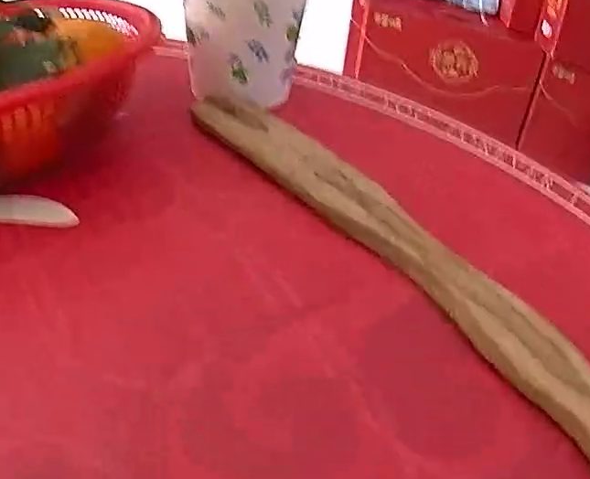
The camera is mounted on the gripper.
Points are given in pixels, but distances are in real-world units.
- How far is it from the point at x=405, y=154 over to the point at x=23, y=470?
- 216 mm
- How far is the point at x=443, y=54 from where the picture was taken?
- 1168 mm
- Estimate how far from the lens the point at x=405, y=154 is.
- 268 mm
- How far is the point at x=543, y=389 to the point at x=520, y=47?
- 1164 mm
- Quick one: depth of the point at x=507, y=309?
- 177 mm
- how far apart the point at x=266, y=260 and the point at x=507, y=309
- 82 mm
